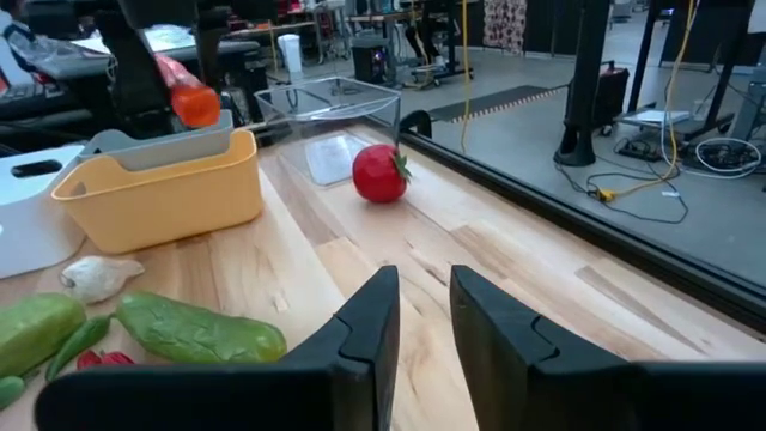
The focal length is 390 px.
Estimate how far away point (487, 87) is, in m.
4.750
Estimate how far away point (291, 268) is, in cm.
37.7
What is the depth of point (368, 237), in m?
0.413
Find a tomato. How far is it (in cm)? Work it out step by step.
Location: (381, 174)
Opposite edges: (352, 173), (408, 173)
Apparent span = 408 - 352 = 56 px
True span ~ 6.6 cm
Depth = focal length * true span / apparent span = 390 * 6.6 / 56 = 46.0 cm
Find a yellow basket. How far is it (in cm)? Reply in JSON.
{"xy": [141, 208], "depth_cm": 40.2}
